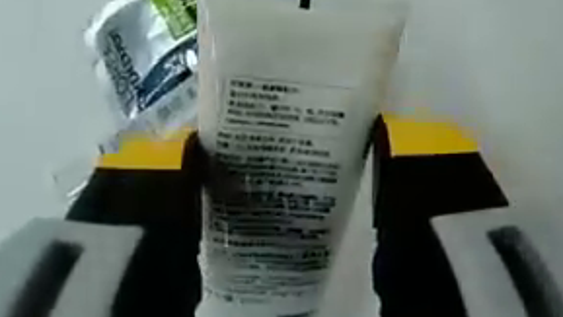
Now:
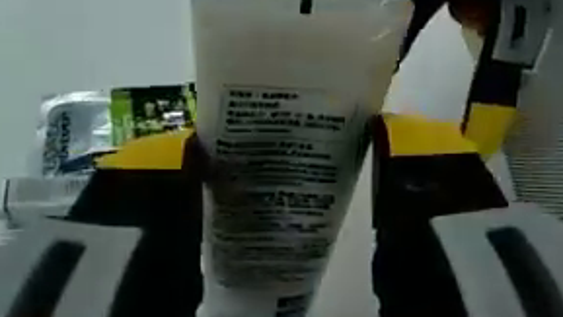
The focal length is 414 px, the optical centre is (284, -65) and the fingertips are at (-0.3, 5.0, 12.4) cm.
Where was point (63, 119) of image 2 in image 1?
[113, 40]
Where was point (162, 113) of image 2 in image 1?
out of view
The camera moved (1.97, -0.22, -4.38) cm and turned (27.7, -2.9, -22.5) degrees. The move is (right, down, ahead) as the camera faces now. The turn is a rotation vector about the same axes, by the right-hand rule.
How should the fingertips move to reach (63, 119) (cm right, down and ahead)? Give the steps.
Same point in image 1: (113, 40)
Lens distortion: too large to triangulate
Estimated depth ≈ 27.1 cm
Right of the camera ≈ -17.6 cm
Down from the camera ≈ 14.6 cm
Offset = (right, down, depth) − fingertips = (-17.6, 14.6, 27.1) − (-0.3, 5.0, 12.4) = (-17.3, 9.6, 14.7) cm
If I closed now, would that point be between the fingertips? no
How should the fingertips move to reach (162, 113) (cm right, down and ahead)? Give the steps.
Same point in image 1: out of view, so can't triangulate
Estimated depth ≈ 29.9 cm
Right of the camera ≈ -9.7 cm
Down from the camera ≈ 14.3 cm
Offset = (right, down, depth) − fingertips = (-9.7, 14.3, 29.9) − (-0.3, 5.0, 12.4) = (-9.4, 9.3, 17.5) cm
If I closed now, would that point be between the fingertips? no
